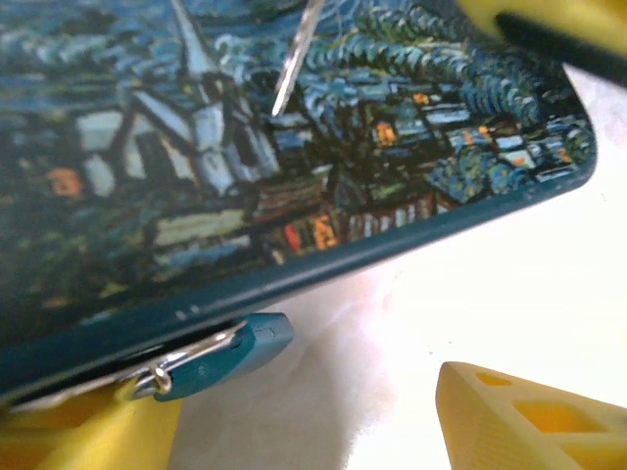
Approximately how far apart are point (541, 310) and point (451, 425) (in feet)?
0.331

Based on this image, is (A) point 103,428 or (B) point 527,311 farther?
(B) point 527,311

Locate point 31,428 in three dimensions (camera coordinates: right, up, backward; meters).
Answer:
(-0.044, -0.031, -0.061)

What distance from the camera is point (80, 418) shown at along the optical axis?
72mm

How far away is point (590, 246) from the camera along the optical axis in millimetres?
191

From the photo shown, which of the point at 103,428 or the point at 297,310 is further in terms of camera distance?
the point at 297,310

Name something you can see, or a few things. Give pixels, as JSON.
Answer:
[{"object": "tin", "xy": [323, 186]}, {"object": "teal padlock", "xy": [230, 354]}]

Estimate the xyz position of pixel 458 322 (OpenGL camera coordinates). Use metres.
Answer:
(0.056, -0.031, -0.142)

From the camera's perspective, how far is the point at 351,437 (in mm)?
112

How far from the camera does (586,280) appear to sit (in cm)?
18.1

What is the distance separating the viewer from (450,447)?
3.43 inches

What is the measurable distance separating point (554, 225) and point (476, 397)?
14.5cm

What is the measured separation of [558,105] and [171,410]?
0.321 feet

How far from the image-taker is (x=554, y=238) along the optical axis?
0.594 feet

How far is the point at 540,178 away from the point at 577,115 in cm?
1.6

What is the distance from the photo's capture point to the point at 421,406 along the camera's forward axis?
125 millimetres

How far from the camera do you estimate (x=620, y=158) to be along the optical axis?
233 mm

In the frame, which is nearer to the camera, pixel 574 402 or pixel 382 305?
pixel 574 402
